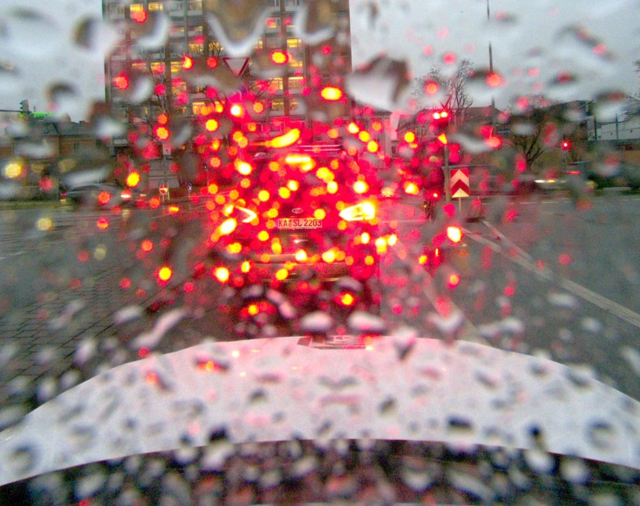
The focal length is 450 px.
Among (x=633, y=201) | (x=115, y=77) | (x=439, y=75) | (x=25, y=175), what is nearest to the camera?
(x=439, y=75)

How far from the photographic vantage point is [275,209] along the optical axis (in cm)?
482

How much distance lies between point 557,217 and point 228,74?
9.62 meters

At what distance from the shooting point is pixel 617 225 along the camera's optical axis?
1030cm

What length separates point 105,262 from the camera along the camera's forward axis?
7.79m

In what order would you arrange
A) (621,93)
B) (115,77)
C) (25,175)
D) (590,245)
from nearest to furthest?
(590,245) → (621,93) → (25,175) → (115,77)

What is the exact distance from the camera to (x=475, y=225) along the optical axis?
12.3m

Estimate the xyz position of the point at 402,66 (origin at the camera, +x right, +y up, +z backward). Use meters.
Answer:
(2.84, 6.25, -14.60)

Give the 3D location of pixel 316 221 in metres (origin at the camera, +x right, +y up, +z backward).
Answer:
(-0.03, 0.34, -4.85)

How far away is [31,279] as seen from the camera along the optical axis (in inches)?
277

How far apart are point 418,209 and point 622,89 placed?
44871 millimetres

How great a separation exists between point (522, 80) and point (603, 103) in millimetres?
69949

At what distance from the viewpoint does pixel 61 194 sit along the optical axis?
187 ft

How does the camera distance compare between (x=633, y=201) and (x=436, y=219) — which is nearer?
(x=436, y=219)

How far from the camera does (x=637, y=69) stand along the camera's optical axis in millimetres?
42503

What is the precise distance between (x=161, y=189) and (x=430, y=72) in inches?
786

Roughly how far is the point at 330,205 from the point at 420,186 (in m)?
8.16

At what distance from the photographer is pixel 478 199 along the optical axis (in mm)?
12193

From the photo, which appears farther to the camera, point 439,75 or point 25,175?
point 25,175

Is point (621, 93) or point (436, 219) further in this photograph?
point (621, 93)

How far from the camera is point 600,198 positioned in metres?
15.0

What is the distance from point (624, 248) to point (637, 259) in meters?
0.84

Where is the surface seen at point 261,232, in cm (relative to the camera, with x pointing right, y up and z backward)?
(-62, 22, -486)
